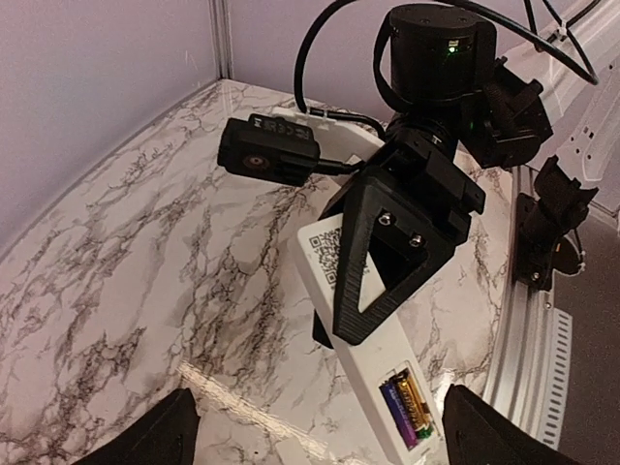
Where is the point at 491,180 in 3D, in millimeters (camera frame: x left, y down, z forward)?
(-326, -109, 541)

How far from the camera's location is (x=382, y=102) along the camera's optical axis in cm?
65.0

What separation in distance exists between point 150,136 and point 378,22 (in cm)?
49.8

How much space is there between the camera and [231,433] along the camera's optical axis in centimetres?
27.9

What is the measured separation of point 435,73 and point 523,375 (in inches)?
14.00

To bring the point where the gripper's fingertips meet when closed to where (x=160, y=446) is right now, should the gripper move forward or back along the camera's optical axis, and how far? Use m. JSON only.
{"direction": "back", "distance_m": 0.025}

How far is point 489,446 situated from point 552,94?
25.4 centimetres

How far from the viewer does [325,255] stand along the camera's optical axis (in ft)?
0.539

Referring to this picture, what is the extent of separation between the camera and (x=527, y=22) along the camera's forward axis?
16.48 inches

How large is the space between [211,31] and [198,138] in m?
0.333

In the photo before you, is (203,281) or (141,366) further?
(203,281)

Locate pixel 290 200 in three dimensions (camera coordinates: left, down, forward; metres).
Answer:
(0.038, -0.058, 0.477)

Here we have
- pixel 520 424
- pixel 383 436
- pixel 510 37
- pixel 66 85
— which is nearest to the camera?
pixel 383 436

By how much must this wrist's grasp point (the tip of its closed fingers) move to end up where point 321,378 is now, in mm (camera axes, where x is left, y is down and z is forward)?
(-4, 92, 229)

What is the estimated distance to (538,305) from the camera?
0.380 meters

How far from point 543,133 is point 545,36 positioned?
9.1 cm

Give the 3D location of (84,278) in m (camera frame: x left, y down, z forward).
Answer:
(0.319, 0.054, 0.372)

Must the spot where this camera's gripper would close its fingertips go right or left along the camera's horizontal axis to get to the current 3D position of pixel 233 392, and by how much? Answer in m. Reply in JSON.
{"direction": "left", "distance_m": 0.086}

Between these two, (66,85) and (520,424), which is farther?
(66,85)

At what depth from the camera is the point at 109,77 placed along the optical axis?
48.6cm

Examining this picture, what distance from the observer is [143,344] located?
32.8cm

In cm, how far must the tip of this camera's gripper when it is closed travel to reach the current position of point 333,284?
7.5

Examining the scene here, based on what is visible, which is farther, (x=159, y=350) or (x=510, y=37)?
(x=510, y=37)

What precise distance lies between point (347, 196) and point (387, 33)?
122 millimetres

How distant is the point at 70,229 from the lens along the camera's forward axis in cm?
42.2

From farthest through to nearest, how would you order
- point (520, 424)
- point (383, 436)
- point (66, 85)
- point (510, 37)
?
point (510, 37)
point (66, 85)
point (520, 424)
point (383, 436)

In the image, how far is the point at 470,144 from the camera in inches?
9.36
